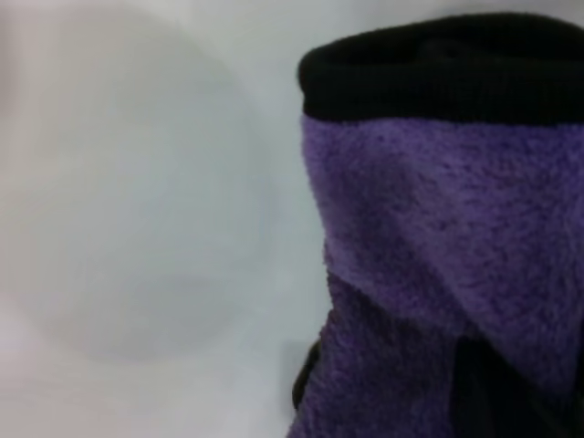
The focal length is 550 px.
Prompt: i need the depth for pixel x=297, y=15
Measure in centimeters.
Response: 12.2 cm

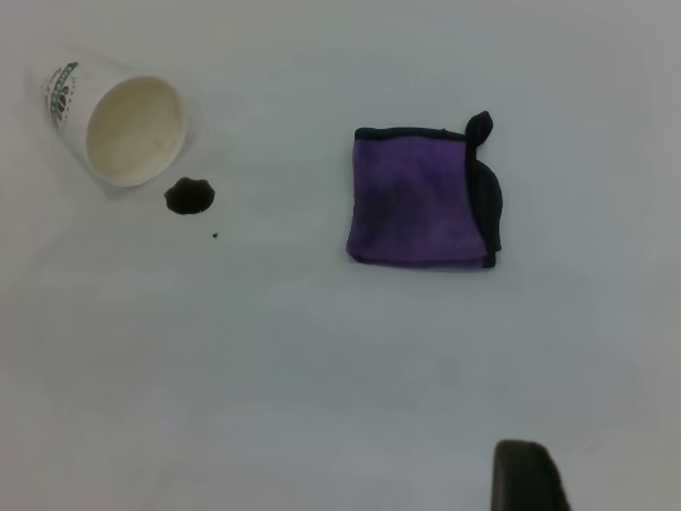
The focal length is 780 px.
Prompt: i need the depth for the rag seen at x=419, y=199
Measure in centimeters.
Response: 58.5 cm

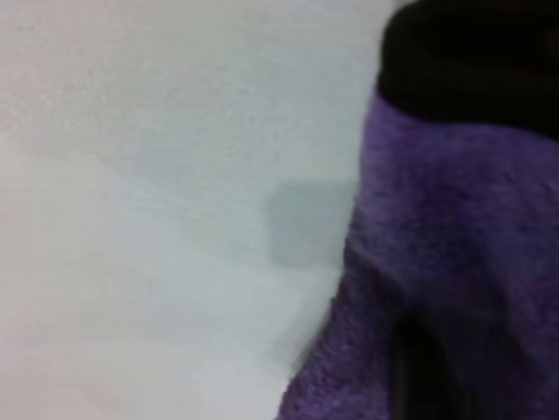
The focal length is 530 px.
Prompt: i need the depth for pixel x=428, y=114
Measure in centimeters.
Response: 9.3 cm

